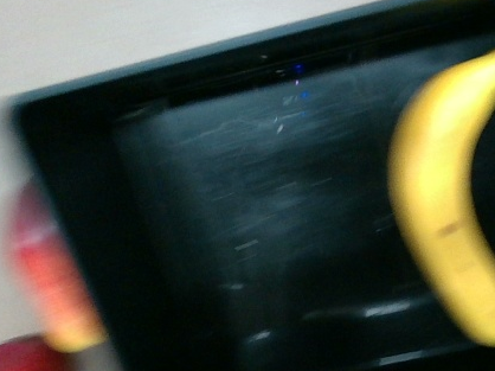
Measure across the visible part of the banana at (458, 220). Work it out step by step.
True span ~ 17.3 cm
Endpoints: (451, 318), (471, 59)
Span in the image = sqrt((471 - 451)**2 + (318 - 59)**2) = 260 px
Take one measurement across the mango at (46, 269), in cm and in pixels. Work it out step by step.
True span ~ 10.1 cm
Endpoints: (15, 202), (83, 349)
Span in the image = sqrt((83 - 15)**2 + (349 - 202)**2) = 162 px
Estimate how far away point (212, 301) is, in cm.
32.6
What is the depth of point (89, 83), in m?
0.184
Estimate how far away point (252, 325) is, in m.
0.332
